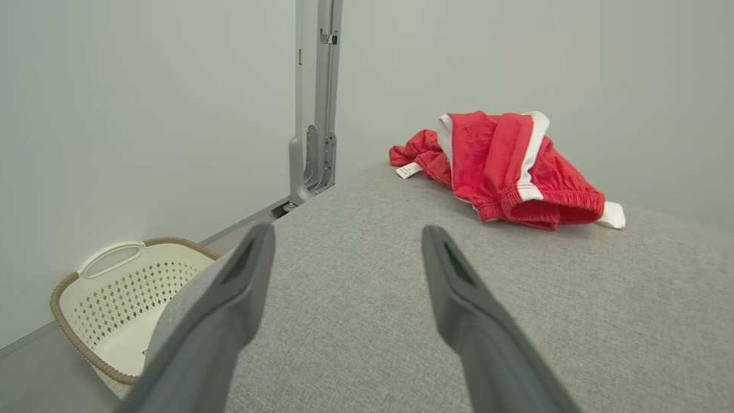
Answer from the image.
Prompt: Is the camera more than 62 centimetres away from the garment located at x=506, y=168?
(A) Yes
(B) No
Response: B

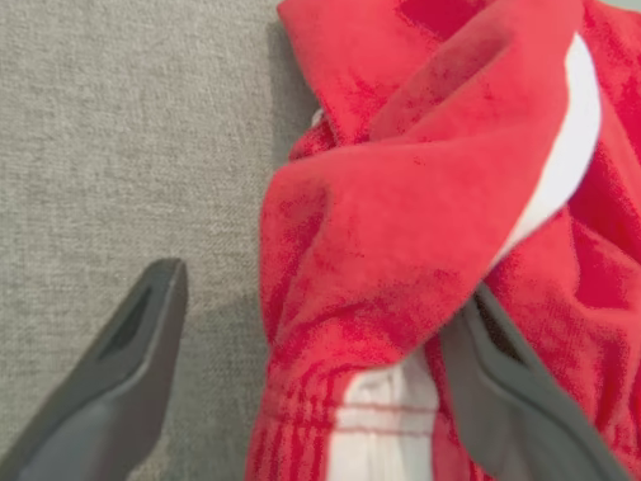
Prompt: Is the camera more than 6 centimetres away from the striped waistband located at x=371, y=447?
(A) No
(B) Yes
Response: B

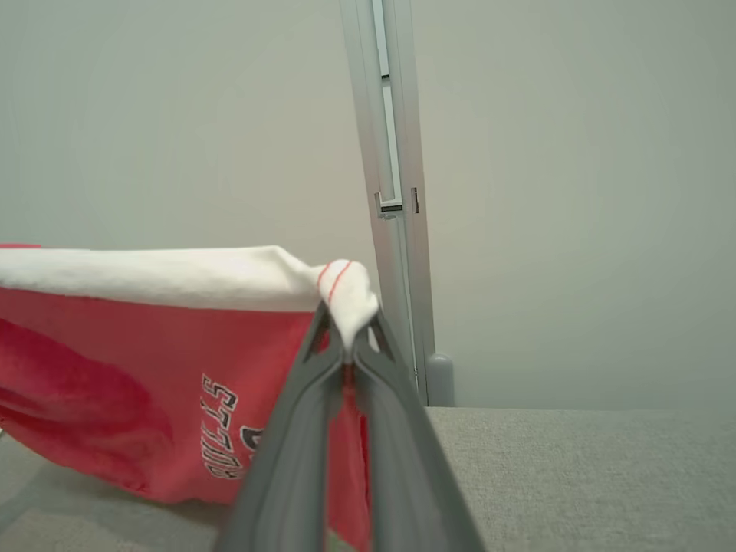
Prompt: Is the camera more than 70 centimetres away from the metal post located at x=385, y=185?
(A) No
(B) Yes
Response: A

